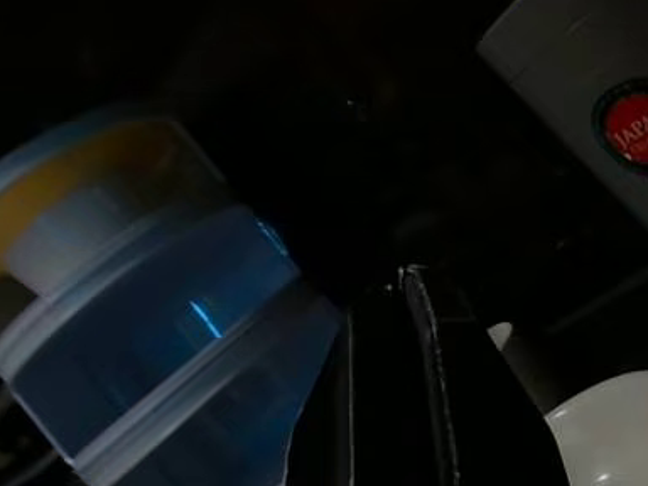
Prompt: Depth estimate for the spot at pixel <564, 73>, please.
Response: Somewhere near 31.6 cm.

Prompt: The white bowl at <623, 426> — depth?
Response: Around 33.8 cm.

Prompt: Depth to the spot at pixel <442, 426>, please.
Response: About 7.0 cm from the camera.

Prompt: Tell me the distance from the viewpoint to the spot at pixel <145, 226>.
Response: I'd estimate 53.6 cm.

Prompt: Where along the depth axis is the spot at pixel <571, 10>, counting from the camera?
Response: The camera is 30.0 cm from the spot at pixel <571, 10>.

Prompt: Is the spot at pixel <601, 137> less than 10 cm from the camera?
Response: nope

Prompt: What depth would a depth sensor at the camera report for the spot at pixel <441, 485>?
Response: The depth is 6.5 cm.

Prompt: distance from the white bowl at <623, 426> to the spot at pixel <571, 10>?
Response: Somewhere around 20.1 cm.

